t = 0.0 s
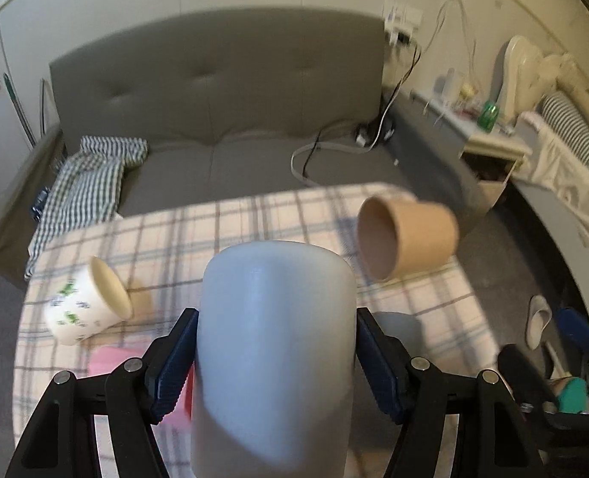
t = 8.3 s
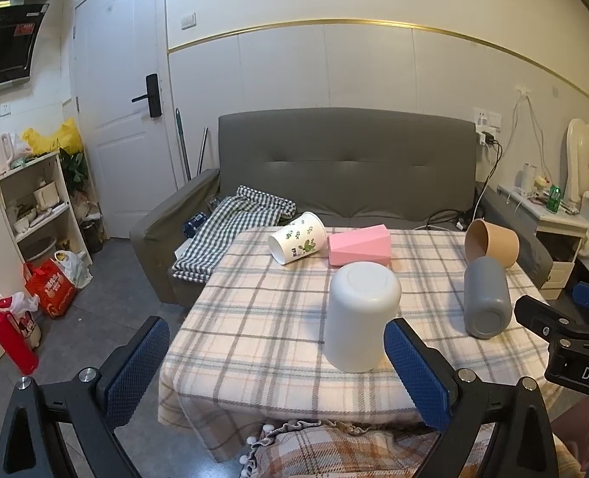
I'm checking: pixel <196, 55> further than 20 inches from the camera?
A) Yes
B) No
A
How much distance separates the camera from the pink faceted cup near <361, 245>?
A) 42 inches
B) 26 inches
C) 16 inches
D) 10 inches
C
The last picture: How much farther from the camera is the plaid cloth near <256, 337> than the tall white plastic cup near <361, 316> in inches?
3 inches.
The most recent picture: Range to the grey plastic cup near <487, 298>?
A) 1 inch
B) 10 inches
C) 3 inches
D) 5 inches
B
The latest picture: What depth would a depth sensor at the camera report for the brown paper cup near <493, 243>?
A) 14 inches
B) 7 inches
A
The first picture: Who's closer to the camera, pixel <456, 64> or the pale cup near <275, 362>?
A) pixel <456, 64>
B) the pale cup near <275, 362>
B
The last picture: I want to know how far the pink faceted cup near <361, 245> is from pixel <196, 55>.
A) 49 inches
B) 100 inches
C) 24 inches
A
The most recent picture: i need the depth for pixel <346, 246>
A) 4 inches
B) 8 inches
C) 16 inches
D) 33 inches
C
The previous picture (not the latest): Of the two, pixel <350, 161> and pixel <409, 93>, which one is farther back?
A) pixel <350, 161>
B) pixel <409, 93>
B
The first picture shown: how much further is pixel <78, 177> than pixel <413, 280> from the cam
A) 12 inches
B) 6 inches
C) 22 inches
A
